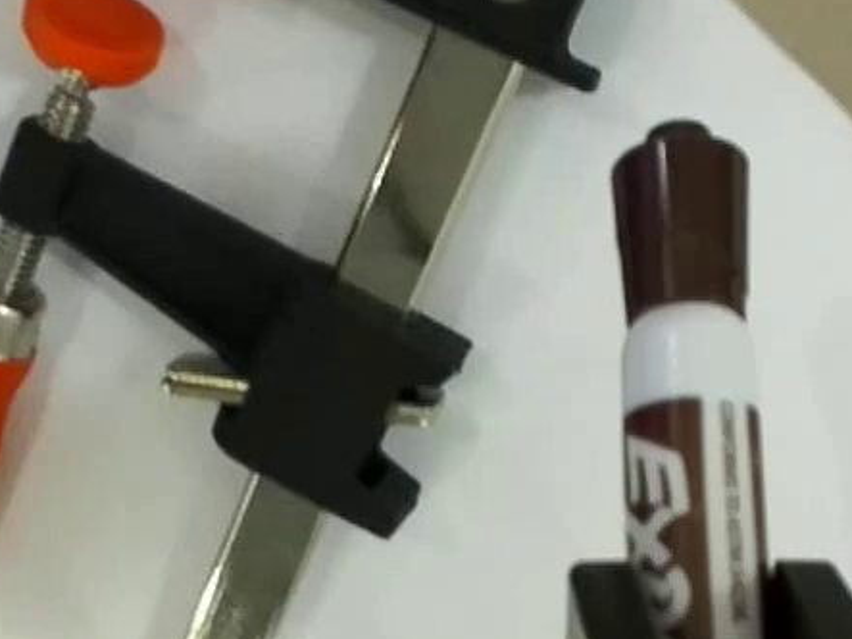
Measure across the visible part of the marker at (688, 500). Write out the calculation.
True size ≈ 1.6 cm
Edges: (625, 504), (763, 497)
Size in the image = √((763 - 625)² + (504 - 497)²) = 138 px
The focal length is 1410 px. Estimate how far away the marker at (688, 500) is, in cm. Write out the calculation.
Depth = focal length × true size / size in the image = 1410 × 1.6 / 138 = 16.3 cm
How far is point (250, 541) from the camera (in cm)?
29.4
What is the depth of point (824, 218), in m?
0.265
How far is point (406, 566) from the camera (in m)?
0.306
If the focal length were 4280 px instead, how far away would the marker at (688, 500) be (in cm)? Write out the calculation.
Depth = focal length × true size / size in the image = 4280 × 1.6 / 138 = 49.6 cm
